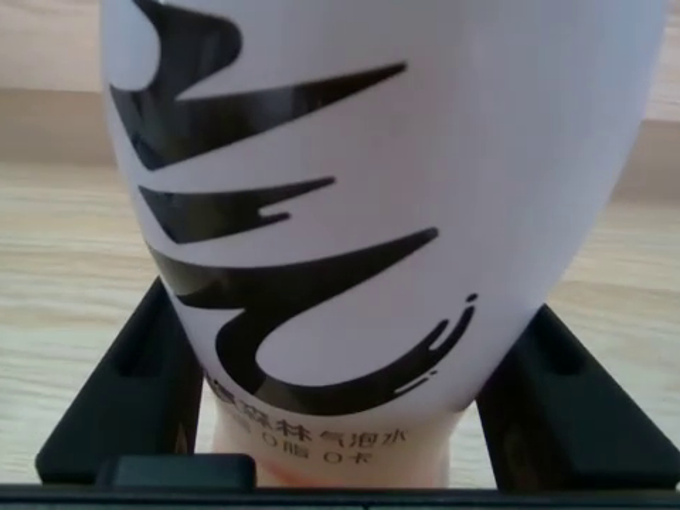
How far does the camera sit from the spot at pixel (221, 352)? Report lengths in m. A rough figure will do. about 0.07 meters
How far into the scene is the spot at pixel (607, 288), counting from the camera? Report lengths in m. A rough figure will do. about 0.28 meters
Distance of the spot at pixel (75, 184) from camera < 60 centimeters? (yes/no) yes
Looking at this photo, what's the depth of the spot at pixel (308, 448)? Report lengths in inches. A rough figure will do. about 3 inches
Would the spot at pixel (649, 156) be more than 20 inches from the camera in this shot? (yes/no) no
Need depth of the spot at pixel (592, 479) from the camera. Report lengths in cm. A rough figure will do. about 7 centimeters
